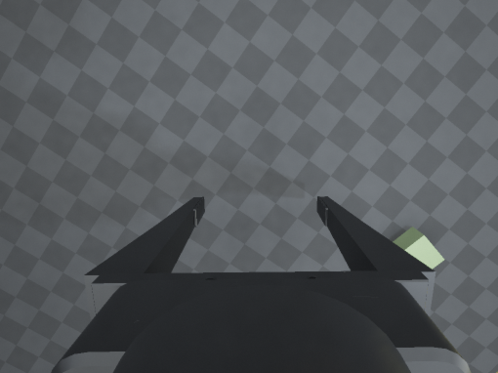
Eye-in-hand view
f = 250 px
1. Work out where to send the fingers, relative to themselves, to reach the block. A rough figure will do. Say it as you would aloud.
twelve centimetres to the right / four centimetres down / one centimetre forward
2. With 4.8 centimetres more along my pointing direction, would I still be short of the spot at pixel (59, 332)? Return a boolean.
false
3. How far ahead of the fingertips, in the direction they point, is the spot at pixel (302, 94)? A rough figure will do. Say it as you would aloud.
two centimetres
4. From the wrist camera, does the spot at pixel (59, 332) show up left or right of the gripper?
left
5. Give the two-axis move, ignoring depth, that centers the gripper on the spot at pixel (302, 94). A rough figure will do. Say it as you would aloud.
three centimetres to the right / eight centimetres up
